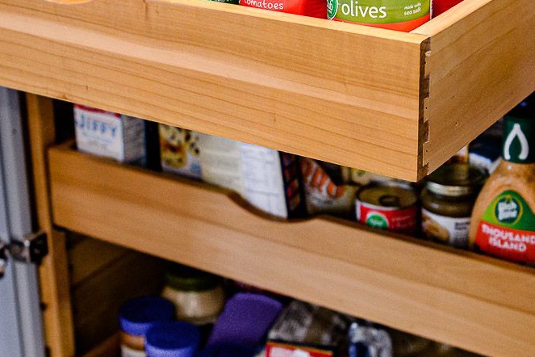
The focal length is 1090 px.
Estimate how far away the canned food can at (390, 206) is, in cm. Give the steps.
Edges: (355, 209), (418, 209)
Physical size ≈ 7.3 cm
Size in the image = 418 - 355 = 63 px
Distance from the camera = focal length * physical size / size in the image = 1090 * 7.3 / 63 = 126.3 cm
